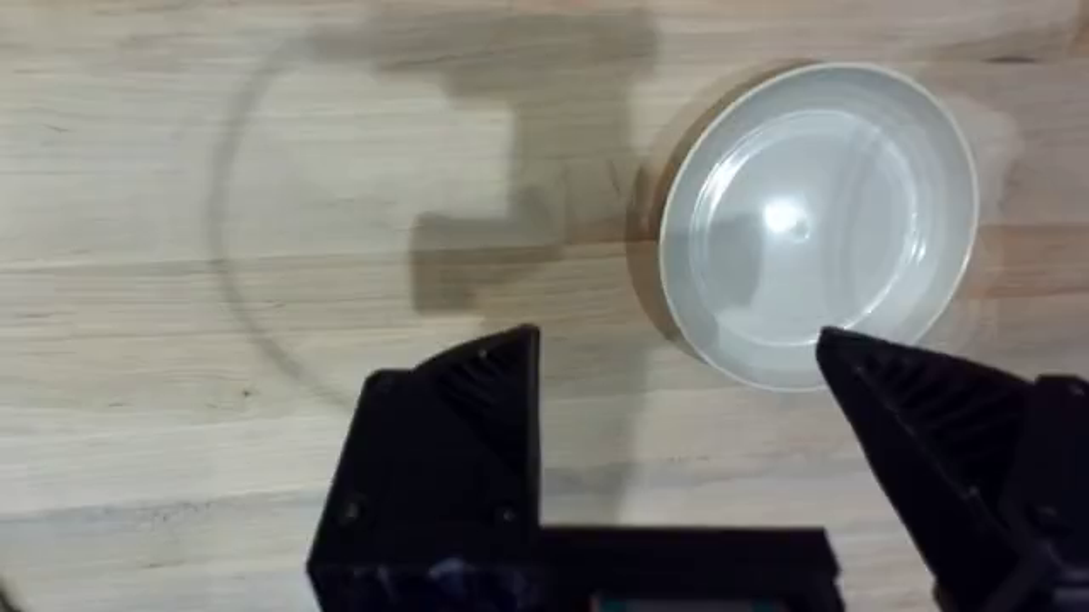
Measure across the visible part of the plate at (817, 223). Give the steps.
Physical size ≈ 18.8 cm
Edge pixels: (663, 291), (972, 153)
Size in pixels = √((972 - 663)² + (291 - 153)²) = 338 px
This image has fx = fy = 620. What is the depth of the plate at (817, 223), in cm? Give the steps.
Depth = focal length × physical size / size in pixels = 620 × 18.8 / 338 = 34.5 cm
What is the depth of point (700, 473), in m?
0.386
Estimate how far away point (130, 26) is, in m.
0.287
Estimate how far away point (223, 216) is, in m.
0.314
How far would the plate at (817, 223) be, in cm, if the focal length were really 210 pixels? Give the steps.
Depth = focal length × physical size / size in pixels = 210 × 18.8 / 338 = 11.7 cm
